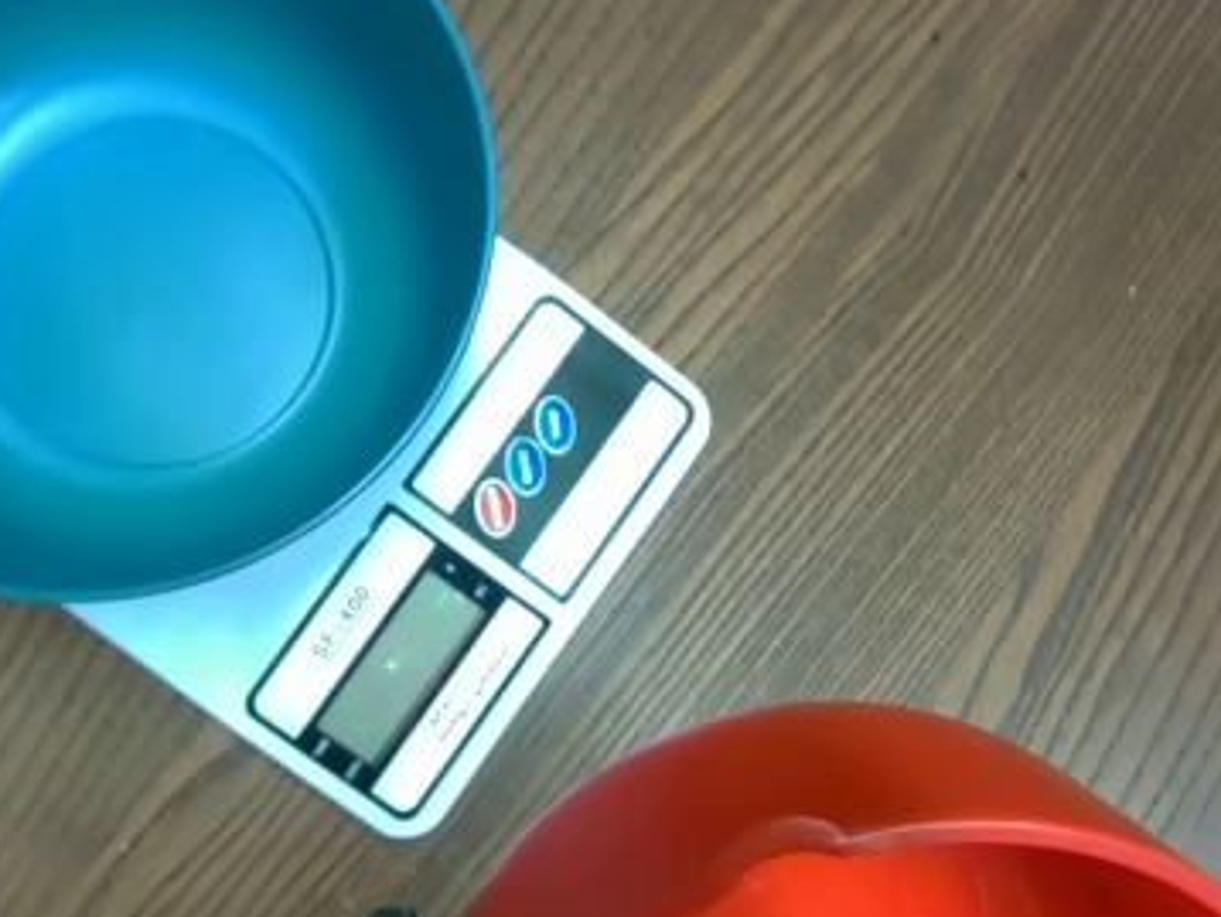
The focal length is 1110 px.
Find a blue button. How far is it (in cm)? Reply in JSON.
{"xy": [557, 421], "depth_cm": 30.7}
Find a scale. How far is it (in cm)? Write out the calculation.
Position in the image: (370, 645)
Edge pixels: (240, 736), (567, 286)
Size in pixels = sqrt((567 - 240)^2 + (736 - 286)^2) = 556 px
Actual size ≈ 15.2 cm
Distance = focal length * actual size / size in pixels = 1110 * 15.2 / 556 = 30.3 cm
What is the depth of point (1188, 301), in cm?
34.0
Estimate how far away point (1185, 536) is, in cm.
33.4
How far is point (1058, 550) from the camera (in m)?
0.331
